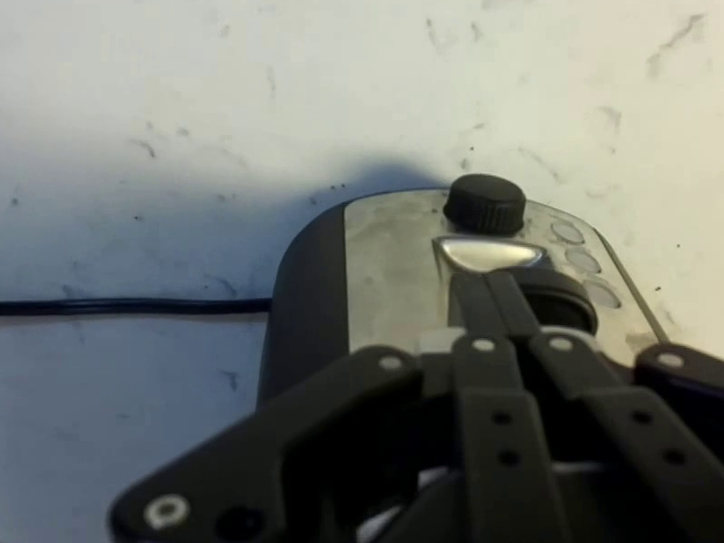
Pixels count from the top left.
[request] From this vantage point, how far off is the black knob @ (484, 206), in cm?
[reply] 22.7 cm.
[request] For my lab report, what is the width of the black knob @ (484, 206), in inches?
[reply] About 1.1 in, judging by the image.
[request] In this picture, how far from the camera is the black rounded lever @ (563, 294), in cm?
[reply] 20.0 cm, roughly.
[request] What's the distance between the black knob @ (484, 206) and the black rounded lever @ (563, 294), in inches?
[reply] My estimate is 1.7 in.
